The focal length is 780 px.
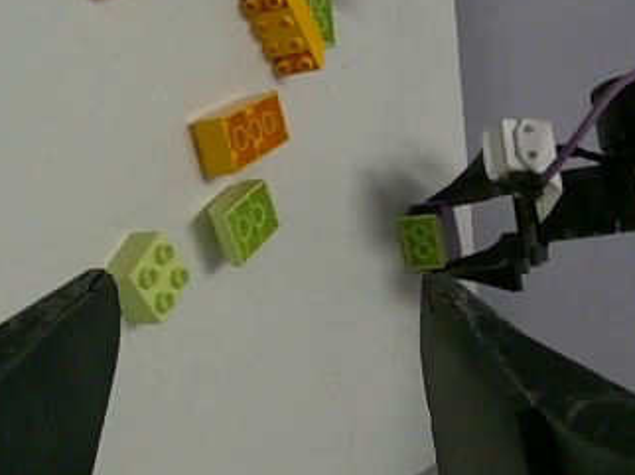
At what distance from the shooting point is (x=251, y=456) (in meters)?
0.456

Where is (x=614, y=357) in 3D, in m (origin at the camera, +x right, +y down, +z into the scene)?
(0.314, 0.127, 0.834)

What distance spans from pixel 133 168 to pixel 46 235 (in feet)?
0.213

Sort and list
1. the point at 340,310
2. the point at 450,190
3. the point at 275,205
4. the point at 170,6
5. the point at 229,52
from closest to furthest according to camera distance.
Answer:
1. the point at 170,6
2. the point at 229,52
3. the point at 275,205
4. the point at 340,310
5. the point at 450,190

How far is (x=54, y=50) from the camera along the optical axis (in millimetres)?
338

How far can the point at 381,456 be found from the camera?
2.002 ft

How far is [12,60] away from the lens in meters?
0.318

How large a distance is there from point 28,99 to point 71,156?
33 mm

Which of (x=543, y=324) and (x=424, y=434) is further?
(x=543, y=324)

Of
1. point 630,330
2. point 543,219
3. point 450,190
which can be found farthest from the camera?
point 630,330

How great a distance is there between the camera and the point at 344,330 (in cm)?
56.9

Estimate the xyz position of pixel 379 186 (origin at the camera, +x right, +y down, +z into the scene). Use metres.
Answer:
(0.051, -0.043, 0.639)

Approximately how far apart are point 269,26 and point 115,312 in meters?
0.362

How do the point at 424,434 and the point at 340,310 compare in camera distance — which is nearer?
the point at 340,310

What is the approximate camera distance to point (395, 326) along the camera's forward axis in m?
0.650

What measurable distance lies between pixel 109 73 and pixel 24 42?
0.169 ft

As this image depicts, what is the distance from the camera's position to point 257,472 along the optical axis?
459mm

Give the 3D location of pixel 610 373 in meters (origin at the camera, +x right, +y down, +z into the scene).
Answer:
(0.311, 0.144, 0.836)

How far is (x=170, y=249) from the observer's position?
14.55 inches

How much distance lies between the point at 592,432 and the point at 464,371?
3.4cm

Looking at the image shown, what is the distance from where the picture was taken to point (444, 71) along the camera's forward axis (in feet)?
2.636

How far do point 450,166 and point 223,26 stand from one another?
39.3 cm

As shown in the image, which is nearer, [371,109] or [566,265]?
[371,109]
